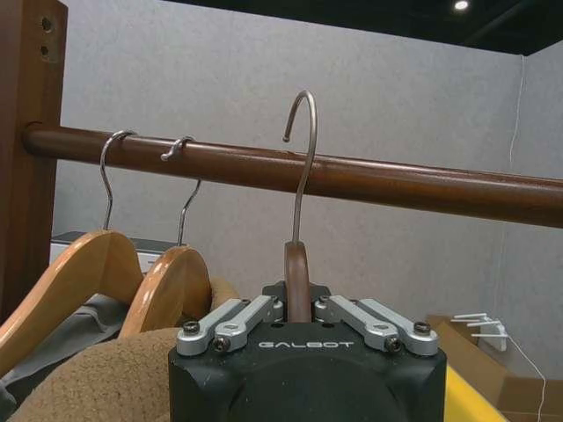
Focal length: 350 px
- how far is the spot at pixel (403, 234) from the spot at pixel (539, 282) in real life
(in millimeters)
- 410 mm
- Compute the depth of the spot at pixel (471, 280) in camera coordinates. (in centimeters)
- 110.1 cm
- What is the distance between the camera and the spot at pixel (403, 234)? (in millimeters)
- 1070 mm
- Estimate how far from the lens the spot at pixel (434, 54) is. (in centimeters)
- 103.3 cm
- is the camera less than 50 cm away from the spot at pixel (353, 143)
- nope
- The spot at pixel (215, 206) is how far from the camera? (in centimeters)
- 102.6 cm
